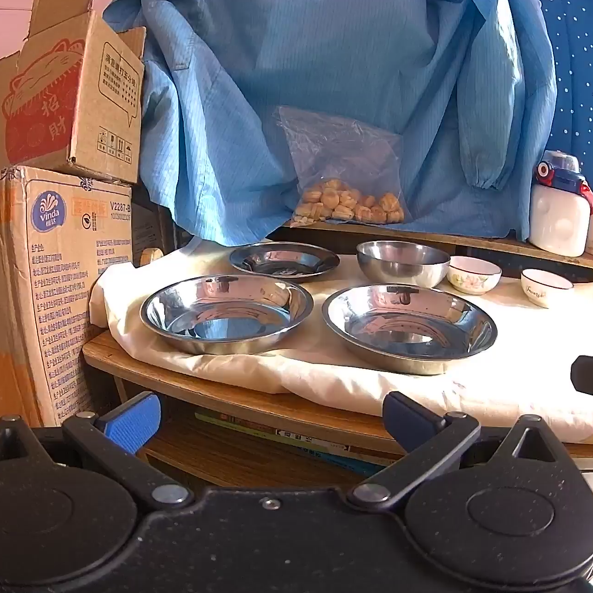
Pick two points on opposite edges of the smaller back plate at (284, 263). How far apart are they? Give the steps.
True size ≈ 15.4 cm
Edges: (232, 253), (336, 267)
Size in pixels = √((336 - 232)² + (267 - 253)²) = 105 px
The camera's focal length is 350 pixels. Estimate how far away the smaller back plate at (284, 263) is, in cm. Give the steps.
Depth = focal length · true size / size in pixels = 350 · 15.4 / 105 = 51.3 cm
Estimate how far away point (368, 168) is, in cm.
53.0
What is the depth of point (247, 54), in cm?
42.1
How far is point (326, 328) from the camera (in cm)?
32.2
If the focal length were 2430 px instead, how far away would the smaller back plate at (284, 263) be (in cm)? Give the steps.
Depth = focal length · true size / size in pixels = 2430 · 15.4 / 105 = 356.4 cm
